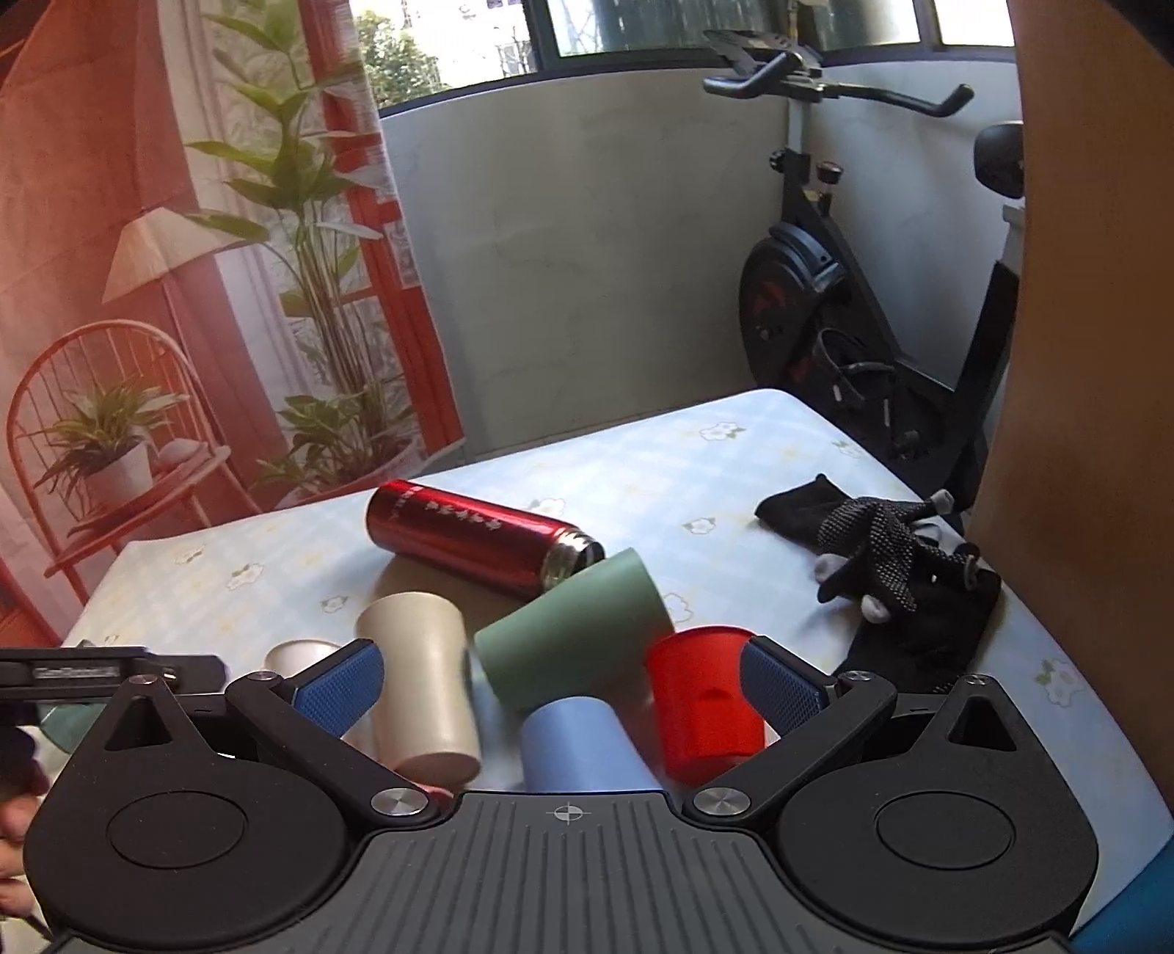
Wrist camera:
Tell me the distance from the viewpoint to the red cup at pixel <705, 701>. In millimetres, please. 248
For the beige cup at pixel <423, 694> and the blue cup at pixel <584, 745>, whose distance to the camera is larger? beige cup
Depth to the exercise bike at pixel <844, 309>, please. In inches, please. 37.0
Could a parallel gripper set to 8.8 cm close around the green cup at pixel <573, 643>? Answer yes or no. Yes.
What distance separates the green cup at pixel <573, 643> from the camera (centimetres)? 29.6
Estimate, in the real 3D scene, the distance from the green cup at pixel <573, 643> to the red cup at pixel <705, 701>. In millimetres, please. 82
